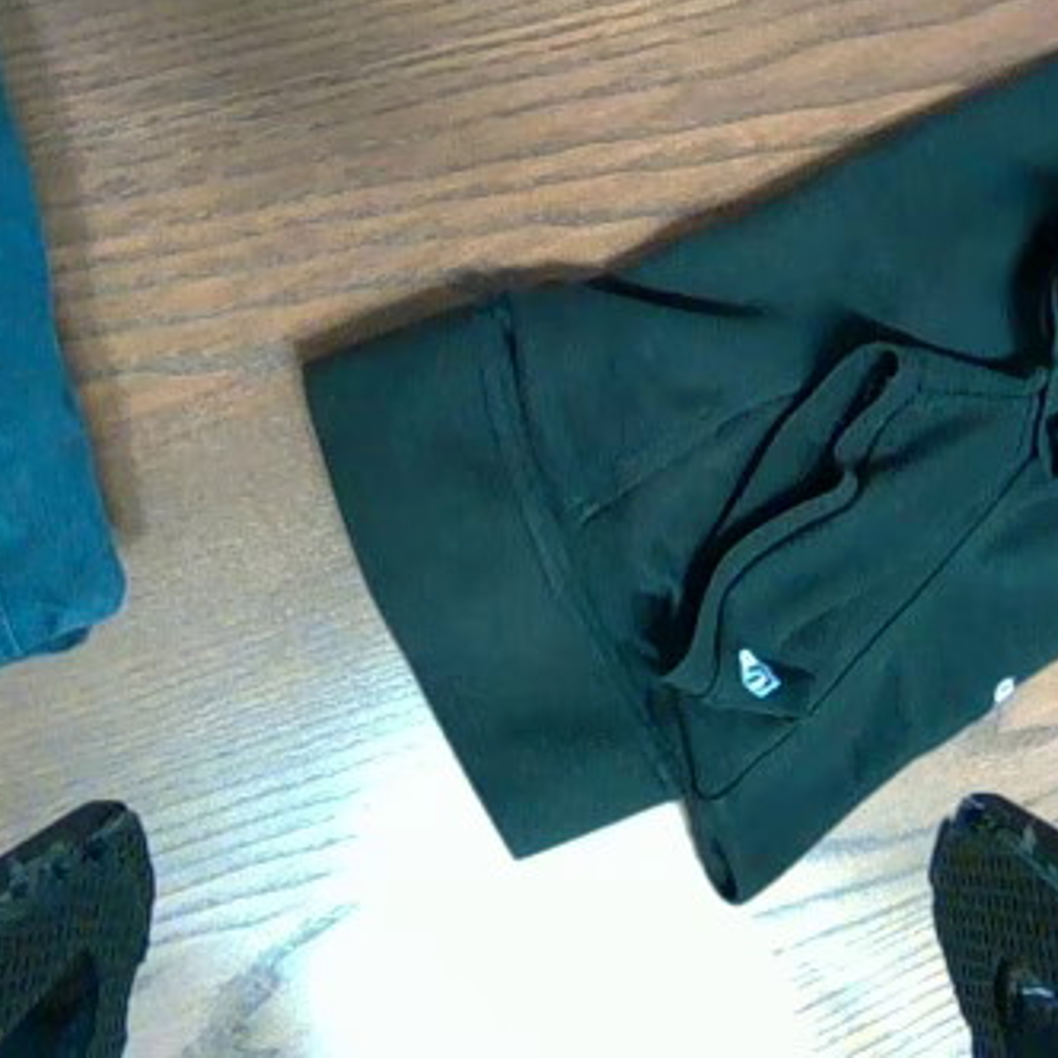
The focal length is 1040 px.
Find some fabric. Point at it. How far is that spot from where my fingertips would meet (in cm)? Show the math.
Where the fingertips would meet: at (535, 852), depth ≈ 9.5 cm
Fabric: at (769, 482), depth ≈ 37.1 cm
Ahead = object depth − fingertip depth = 37.1 − 9.5 = 27.6 cm
Right of the fingertips ≈ 8.1 cm
Down from the fingertips ≈ -3.5 cm
Straight-line distance = √(ahead² + right² + down²) = √(27.6² + 8.1² + (-3.5)²) = 29.0 cm
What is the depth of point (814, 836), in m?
0.383
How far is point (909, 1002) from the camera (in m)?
0.401
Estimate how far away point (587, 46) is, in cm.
39.0
